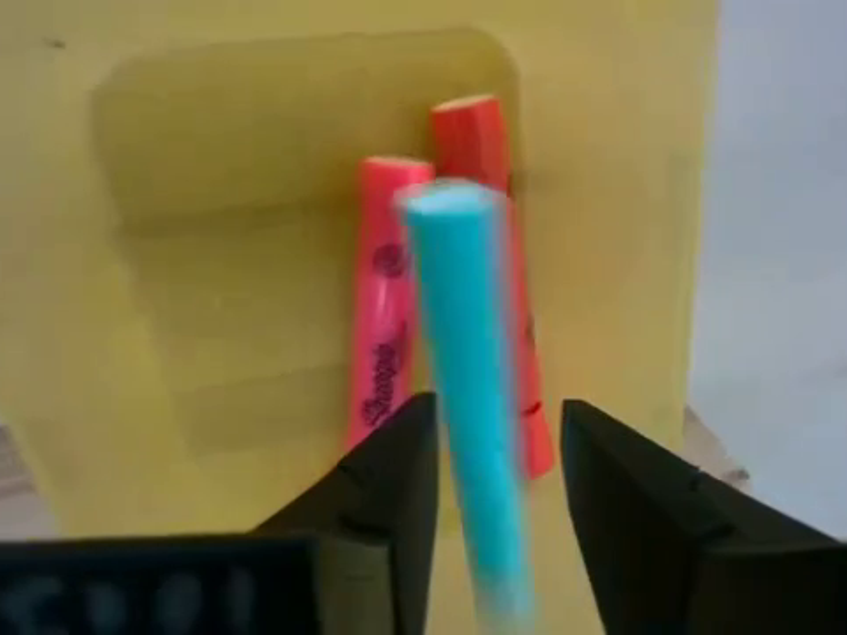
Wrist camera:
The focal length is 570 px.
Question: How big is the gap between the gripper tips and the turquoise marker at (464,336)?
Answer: 2.9 cm

